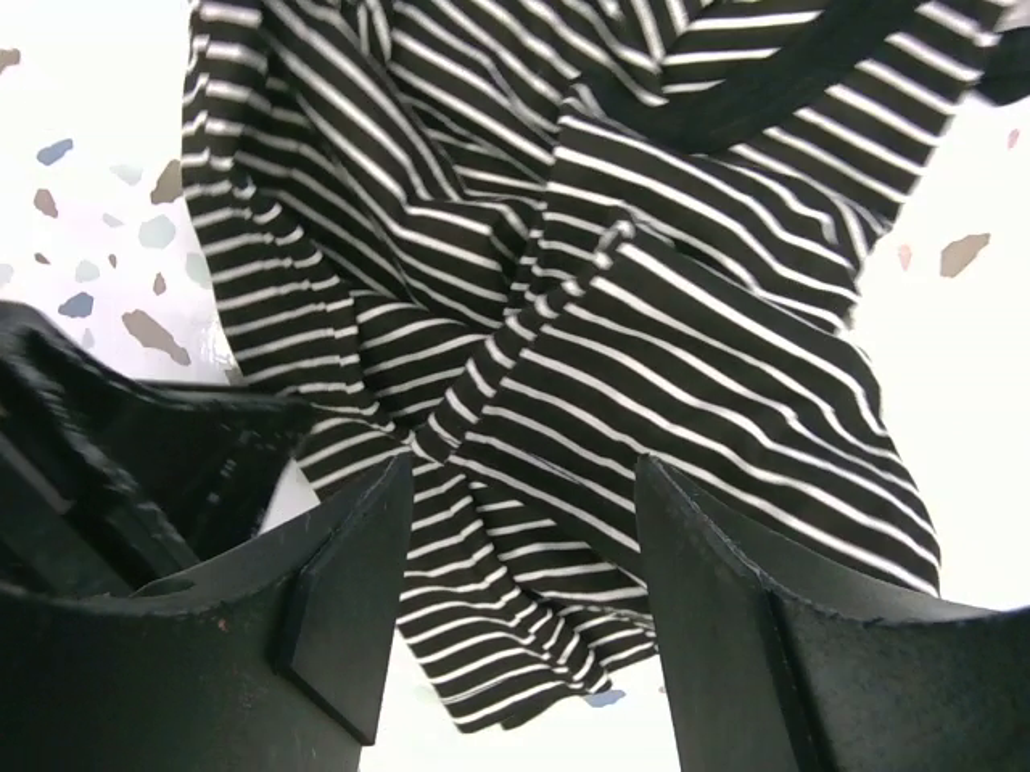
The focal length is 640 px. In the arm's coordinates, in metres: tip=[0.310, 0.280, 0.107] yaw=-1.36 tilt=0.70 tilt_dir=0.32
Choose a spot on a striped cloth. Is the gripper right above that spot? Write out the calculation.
Striped cloth: pixel (549, 242)
Where the gripper would land: (540, 415)
Error right in the picture: about 0.002 m
Error up in the picture: about 0.056 m
Picture right, in the arm's axes = (cos(yaw), sin(yaw)) = (cos(-1.36), sin(-1.36)) = (0.209, -0.978)
Picture up, in the arm's axes = (-sin(yaw), cos(yaw)) = (0.978, 0.209)
Move = error right * picture right + error up * picture up = 0.002 * (0.209, -0.978) + 0.056 * (0.978, 0.209) = (0.055, 0.010) m
New position = tip + move = (0.310, 0.280) + (0.055, 0.010) = (0.365, 0.290) m
Length of the move = sqrt(0.055^2 + 0.010^2) = 0.056 m
Lined up (within 0.02 m)? 0.056 >= 0.02, so no
